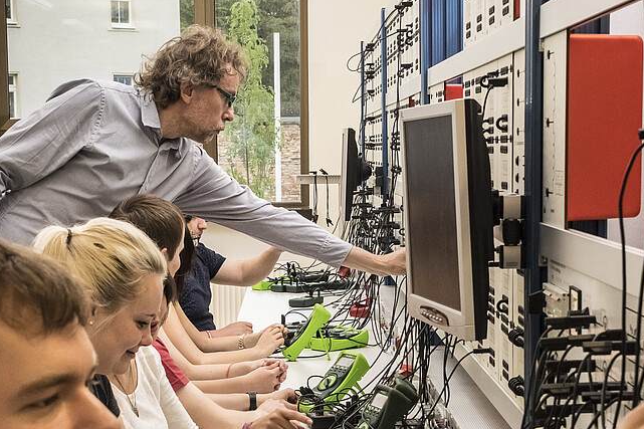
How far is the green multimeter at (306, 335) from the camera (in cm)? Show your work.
Edges: (325, 308), (285, 357)
True size: about 22.6 cm
Size in the image = sqrt((325 - 285)^2 + (357 - 308)^2) = 63 px
Focal length: about 950 px
Depth = focal length * true size / size in the image = 950 * 22.6 / 63 = 340.8 cm
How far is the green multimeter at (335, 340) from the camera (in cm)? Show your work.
Edges: (311, 338), (368, 338)
True size: about 20.6 cm
Size in the image = 368 - 311 = 57 px
Depth = focal length * true size / size in the image = 950 * 20.6 / 57 = 343.3 cm
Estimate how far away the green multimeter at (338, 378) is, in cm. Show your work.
Edges: (301, 410), (364, 356)
True size: about 22.4 cm
Size in the image = sqrt((364 - 301)^2 + (410 - 356)^2) = 83 px
Depth = focal length * true size / size in the image = 950 * 22.4 / 83 = 256.4 cm
